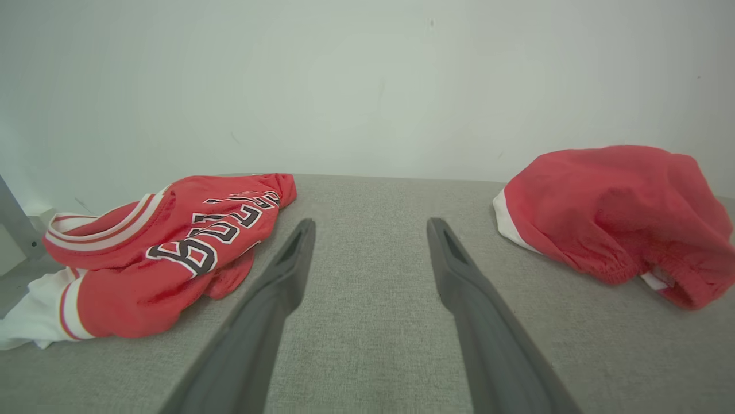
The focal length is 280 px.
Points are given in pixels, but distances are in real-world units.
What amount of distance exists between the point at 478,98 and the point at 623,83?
0.964ft

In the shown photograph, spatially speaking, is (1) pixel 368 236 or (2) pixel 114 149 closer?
(1) pixel 368 236

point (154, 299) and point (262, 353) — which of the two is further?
point (154, 299)

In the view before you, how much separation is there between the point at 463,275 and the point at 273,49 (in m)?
0.606

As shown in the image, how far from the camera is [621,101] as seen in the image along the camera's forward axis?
1.792 ft

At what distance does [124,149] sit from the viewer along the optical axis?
0.631 meters

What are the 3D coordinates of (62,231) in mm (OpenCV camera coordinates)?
(-284, 10, 244)

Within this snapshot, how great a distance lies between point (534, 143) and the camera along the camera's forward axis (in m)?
0.596

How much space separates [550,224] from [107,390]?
38.4cm

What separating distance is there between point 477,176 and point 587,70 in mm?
288

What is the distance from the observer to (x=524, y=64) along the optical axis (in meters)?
0.523

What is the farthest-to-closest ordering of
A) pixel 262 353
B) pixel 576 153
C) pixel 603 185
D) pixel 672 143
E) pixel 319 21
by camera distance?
pixel 672 143 → pixel 319 21 → pixel 576 153 → pixel 603 185 → pixel 262 353

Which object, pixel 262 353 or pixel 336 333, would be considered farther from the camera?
pixel 336 333

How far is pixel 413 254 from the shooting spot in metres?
0.283

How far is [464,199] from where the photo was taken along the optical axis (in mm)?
391

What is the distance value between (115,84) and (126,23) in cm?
13.0

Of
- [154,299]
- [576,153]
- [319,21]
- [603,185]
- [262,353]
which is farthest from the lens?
[319,21]

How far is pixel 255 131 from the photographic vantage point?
606 mm

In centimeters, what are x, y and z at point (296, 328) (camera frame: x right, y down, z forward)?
(-5.5, 8.4, 21.5)

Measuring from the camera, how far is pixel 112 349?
0.652 ft

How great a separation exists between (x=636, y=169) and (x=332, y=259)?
28.6 centimetres

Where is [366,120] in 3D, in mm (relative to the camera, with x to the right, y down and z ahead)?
(-2, -212, 587)

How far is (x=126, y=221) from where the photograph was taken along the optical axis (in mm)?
257
